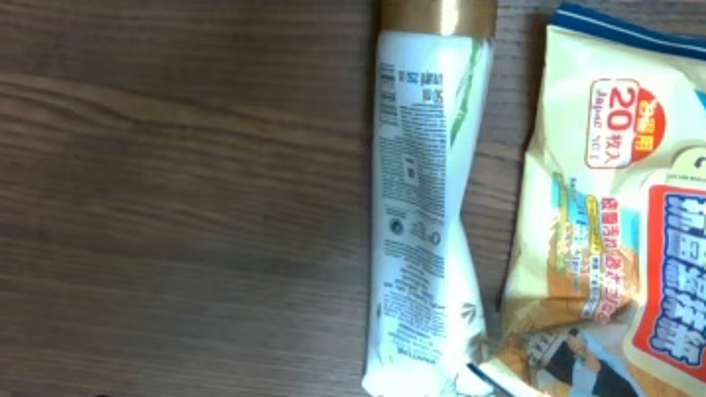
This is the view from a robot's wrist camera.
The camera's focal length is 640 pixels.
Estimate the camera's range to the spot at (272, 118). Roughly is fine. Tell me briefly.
The depth of the spot at (272, 118) is 0.31 m.
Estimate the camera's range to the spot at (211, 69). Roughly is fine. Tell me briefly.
The depth of the spot at (211, 69) is 0.30 m.
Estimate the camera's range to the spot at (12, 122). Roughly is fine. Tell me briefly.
The depth of the spot at (12, 122) is 0.31 m.
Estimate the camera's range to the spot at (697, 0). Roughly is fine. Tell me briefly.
The depth of the spot at (697, 0) is 0.28 m.
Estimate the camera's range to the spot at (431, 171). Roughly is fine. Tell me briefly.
The depth of the spot at (431, 171) is 0.26 m.
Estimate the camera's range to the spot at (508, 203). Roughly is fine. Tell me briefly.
The depth of the spot at (508, 203) is 0.31 m.
